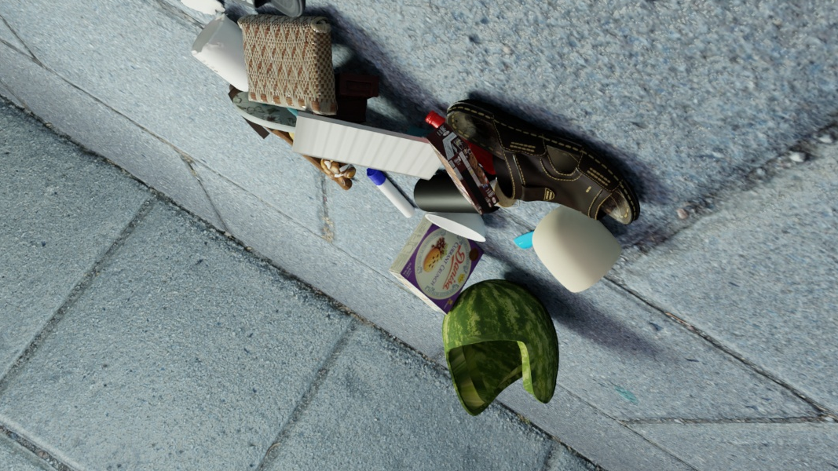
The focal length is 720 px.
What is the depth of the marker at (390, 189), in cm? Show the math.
Opposite edges: (368, 168), (413, 215)
True span across the view ~ 12.1 cm
Span in the image = sqrt((413 - 368)**2 + (215 - 168)**2) = 65 px
Distance from the camera = focal length * true span / span in the image = 720 * 12.1 / 65 = 134.0 cm
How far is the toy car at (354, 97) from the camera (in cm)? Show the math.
Opposite edges: (356, 73), (356, 123)
True span across the view ~ 7.1 cm
Span in the image = 123 - 73 = 50 px
Distance from the camera = focal length * true span / span in the image = 720 * 7.1 / 50 = 102.2 cm
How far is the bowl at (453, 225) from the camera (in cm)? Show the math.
Opposite edges: (425, 213), (485, 233)
True span across the view ~ 10.8 cm
Span in the image = sqrt((485 - 425)**2 + (233 - 213)**2) = 63 px
Distance from the camera = focal length * true span / span in the image = 720 * 10.8 / 63 = 123.4 cm
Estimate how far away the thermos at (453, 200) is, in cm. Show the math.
Opposite edges: (414, 200), (517, 200)
True span across the view ~ 15.4 cm
Span in the image = 517 - 414 = 103 px
Distance from the camera = focal length * true span / span in the image = 720 * 15.4 / 103 = 107.7 cm
